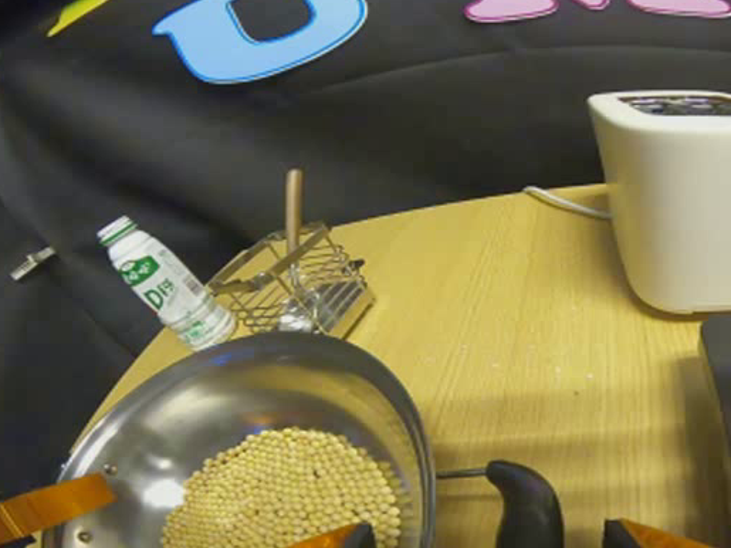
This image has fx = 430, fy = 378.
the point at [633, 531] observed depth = 0.089 m
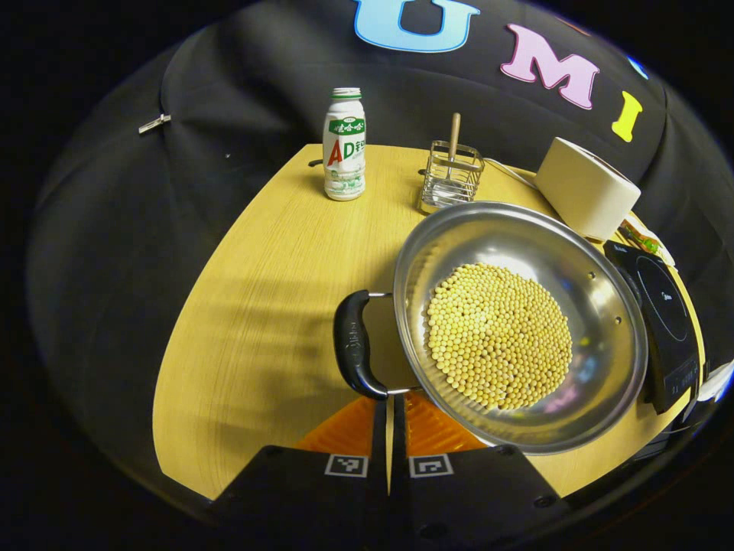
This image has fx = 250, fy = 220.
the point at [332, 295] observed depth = 0.247 m
